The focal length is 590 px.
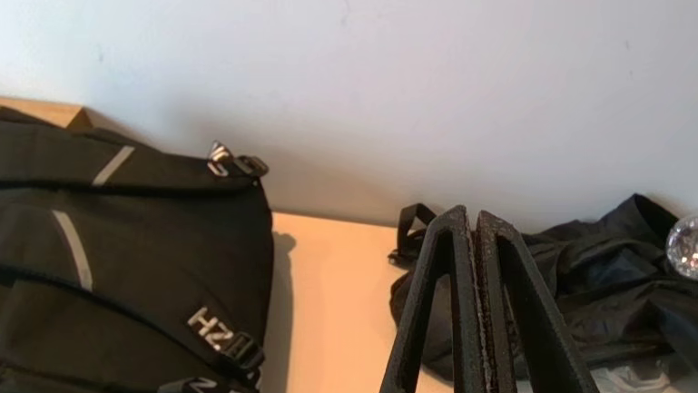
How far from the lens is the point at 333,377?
0.660 meters

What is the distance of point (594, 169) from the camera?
68.1 cm

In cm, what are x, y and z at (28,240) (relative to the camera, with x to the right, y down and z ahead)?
(-25.2, 3.7, 50.1)

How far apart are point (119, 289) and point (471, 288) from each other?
17.82 inches

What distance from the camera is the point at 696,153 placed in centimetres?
63.3

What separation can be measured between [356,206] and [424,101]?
20.4 centimetres

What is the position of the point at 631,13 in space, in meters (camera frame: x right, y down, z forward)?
(0.270, -0.176, 0.549)

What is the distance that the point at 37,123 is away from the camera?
0.642 metres

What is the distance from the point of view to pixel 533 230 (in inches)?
30.39

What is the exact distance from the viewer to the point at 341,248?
31.52 inches

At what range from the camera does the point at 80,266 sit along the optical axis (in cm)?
49.7

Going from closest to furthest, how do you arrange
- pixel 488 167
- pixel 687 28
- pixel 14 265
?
pixel 14 265 → pixel 687 28 → pixel 488 167

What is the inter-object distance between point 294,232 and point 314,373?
0.726ft

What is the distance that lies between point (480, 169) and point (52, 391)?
1.640ft

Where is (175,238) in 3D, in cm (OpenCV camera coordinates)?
(-15.8, 4.0, 56.8)

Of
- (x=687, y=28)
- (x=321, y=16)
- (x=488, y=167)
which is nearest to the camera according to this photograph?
(x=687, y=28)

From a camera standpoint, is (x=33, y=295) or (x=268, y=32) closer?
(x=33, y=295)

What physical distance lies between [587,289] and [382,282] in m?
0.255

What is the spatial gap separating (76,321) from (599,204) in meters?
0.586

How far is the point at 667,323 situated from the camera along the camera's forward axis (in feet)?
1.832

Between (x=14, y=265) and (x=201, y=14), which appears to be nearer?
(x=14, y=265)

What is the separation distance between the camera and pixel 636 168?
66.5 cm

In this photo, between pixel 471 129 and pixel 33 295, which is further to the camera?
pixel 471 129
